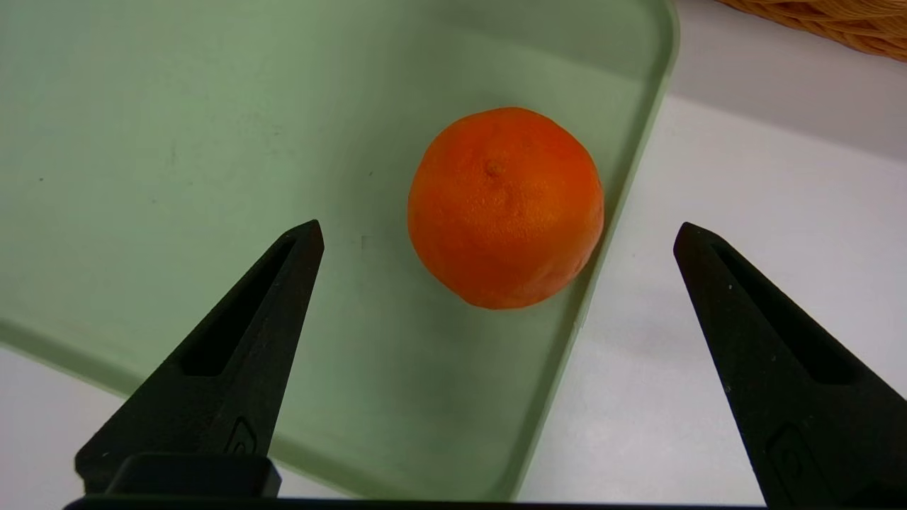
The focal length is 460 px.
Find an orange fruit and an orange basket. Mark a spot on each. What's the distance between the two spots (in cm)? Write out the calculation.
Orange fruit: at (505, 207), depth ≈ 14.5 cm
Orange basket: at (864, 23), depth ≈ 18.5 cm
Gap across the image ≈ 16.9 cm
Depth gap = 18.5 - 14.5 = 4.0 cm
Total distance = sqrt(gap across the image^2 + depth gap^2) = sqrt(16.9^2 + 4.0^2) = 17.4 cm
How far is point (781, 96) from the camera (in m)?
0.21
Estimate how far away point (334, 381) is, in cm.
22.8
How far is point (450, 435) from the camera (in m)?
0.22
